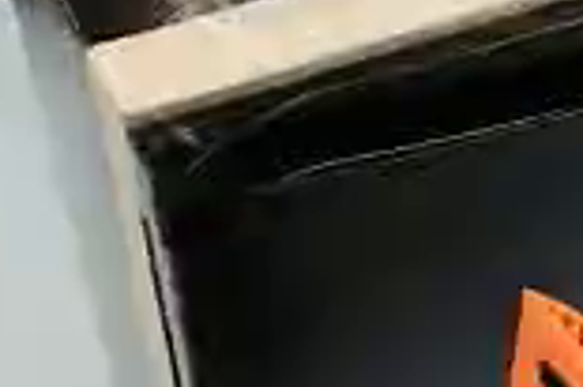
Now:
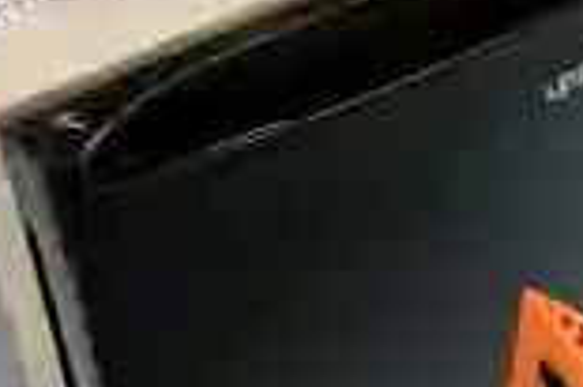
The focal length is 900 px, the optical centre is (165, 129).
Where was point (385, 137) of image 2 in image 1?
[480, 179]
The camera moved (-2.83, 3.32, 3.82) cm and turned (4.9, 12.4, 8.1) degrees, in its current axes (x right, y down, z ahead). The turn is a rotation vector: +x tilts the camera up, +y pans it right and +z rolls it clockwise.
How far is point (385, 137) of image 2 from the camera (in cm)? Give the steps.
Same point in image 1: (480, 179)
Lens distortion: small
Without the rotation = (480, 179) rotated by (-4.9, -12.4, -8.1) degrees = (284, 223)
Parallax in x = 284 - 385 = -101 px
Pixels from centre = 284 - 165 = 119 px
Depth = (focal length × move right - pixels from centre × move ahead) / parallax = (900 × (-2.83) - 119 × 3.82) / (-101) = (-2547 - 454.58) / (-101) = -3001.58 / (-101) = 29.7 cm
